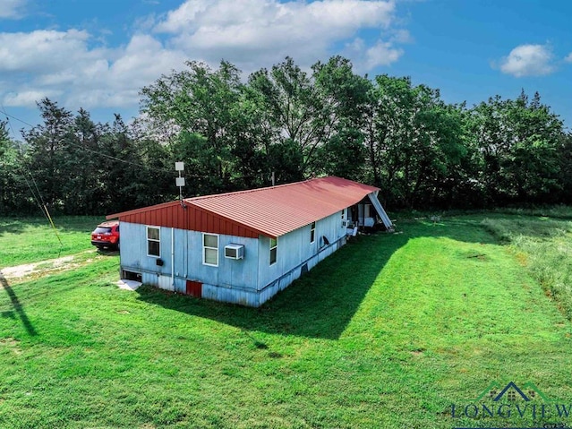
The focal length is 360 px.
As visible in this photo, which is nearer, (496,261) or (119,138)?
(496,261)

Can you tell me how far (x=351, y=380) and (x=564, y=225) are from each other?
26.2 meters

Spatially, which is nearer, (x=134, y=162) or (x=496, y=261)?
(x=496, y=261)

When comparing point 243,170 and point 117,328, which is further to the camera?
point 243,170

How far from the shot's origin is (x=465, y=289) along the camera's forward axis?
12618mm

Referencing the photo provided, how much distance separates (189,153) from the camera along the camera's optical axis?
2752 centimetres

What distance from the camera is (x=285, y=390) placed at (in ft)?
22.3

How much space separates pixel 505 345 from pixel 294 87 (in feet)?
81.6

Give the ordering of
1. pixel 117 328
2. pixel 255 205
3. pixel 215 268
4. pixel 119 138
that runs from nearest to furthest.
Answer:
1. pixel 117 328
2. pixel 215 268
3. pixel 255 205
4. pixel 119 138

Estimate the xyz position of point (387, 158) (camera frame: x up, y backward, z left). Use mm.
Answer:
(4773, -30770, -8555)

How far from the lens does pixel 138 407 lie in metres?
6.16

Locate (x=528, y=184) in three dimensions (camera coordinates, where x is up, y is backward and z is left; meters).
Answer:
(2.69, -32.04, -21.37)

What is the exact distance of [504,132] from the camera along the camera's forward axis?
109 ft

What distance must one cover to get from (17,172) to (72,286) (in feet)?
72.2

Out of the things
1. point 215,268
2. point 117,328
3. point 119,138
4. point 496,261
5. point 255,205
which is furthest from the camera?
point 119,138

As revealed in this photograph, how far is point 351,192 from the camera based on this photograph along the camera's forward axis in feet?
71.8

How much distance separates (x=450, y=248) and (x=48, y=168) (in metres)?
28.9

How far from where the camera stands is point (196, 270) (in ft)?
37.0

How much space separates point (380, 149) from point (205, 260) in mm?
23291

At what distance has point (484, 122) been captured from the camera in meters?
33.3

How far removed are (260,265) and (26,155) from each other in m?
28.0

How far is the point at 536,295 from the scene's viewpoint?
12.2 meters

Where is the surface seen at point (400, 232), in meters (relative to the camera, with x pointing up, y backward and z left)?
(-1.12, -22.73, -7.16)
